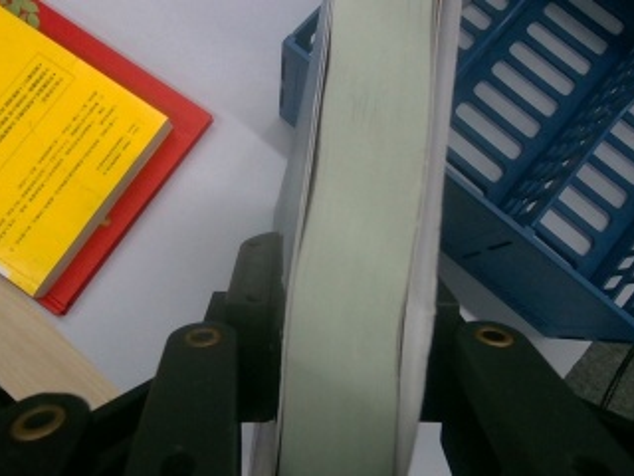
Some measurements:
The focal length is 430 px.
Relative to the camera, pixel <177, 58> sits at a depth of 0.322m.
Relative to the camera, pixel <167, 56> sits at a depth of 0.321m.
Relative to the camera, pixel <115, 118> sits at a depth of 0.280m.
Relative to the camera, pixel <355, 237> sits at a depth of 0.071m.
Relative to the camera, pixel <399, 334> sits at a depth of 0.070m.
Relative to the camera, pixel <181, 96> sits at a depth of 0.305m.
